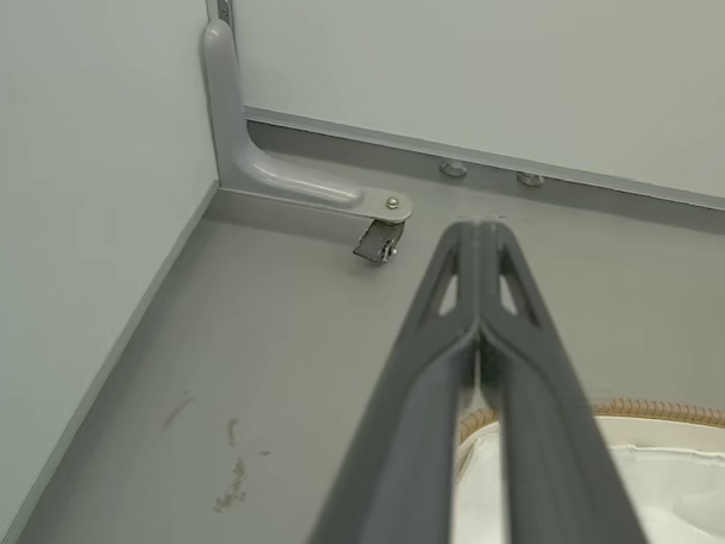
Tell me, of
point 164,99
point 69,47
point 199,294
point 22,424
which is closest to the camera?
point 69,47

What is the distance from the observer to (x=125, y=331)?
521mm

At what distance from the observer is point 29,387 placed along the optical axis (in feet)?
1.325

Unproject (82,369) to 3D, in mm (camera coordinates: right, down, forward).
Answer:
(-201, 69, 468)

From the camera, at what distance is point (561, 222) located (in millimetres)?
759

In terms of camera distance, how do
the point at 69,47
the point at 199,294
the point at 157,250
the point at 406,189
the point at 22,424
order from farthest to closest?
the point at 406,189, the point at 199,294, the point at 157,250, the point at 22,424, the point at 69,47

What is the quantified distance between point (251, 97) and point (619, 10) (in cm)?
43.7

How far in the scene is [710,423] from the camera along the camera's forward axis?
1.373ft

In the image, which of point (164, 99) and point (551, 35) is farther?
point (551, 35)

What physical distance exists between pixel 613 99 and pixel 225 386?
516 millimetres

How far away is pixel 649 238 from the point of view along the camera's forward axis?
2.470 ft

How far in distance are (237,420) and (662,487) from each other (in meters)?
0.370

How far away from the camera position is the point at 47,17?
32.8cm

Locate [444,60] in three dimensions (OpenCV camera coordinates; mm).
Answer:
(91, -239, 631)

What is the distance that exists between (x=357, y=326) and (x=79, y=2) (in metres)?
0.391

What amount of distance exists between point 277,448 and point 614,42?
529 mm

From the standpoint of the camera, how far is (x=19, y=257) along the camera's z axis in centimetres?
36.3

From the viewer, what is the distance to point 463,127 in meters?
0.695

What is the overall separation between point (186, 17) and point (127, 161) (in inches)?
5.22

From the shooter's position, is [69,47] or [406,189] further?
[406,189]

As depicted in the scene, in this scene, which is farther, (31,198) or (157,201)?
(157,201)

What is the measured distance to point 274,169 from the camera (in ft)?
2.067

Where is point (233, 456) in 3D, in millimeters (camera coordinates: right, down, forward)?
(-108, 158, 546)
